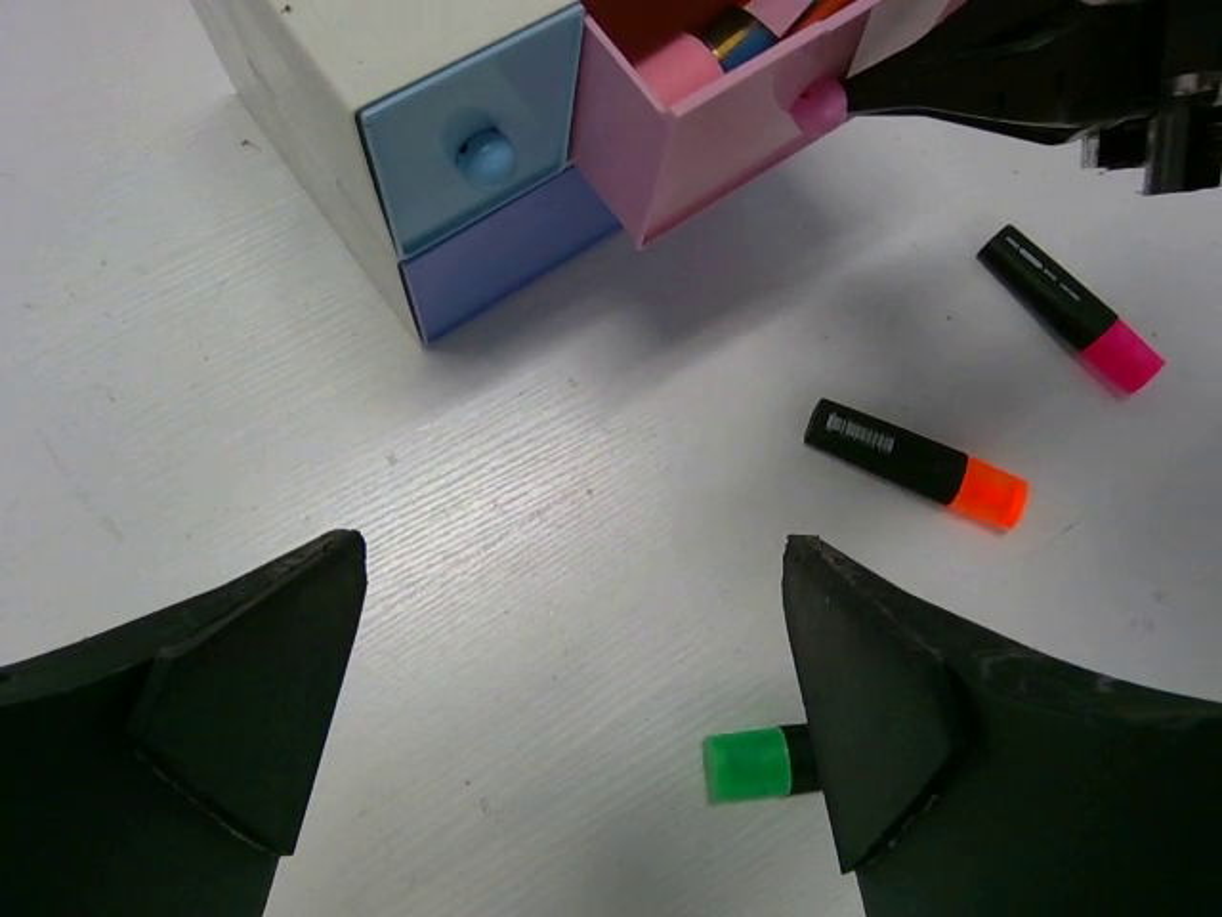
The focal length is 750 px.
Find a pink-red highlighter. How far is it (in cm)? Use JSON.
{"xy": [1062, 304], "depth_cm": 37.7}
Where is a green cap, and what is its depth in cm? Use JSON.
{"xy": [745, 763], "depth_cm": 30.3}
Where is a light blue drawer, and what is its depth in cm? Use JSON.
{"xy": [461, 142], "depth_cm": 23.1}
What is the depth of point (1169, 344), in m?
0.393
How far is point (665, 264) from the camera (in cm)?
37.4
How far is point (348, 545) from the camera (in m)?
0.142
